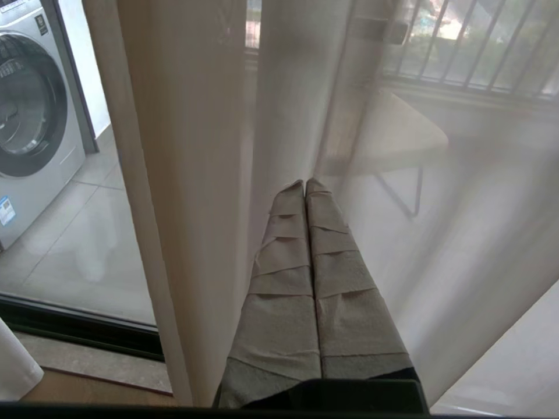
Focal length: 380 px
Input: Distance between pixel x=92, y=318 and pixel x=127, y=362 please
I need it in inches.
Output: Best guess: 6.6 inches.
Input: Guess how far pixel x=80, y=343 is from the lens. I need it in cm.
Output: That's 111.6 centimetres.
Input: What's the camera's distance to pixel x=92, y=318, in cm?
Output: Approximately 109.8 centimetres.
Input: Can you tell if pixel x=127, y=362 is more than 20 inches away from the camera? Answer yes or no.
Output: Yes.
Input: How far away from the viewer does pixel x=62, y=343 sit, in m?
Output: Approximately 1.122 metres.
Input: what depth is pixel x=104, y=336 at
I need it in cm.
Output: 110.9 centimetres from the camera.
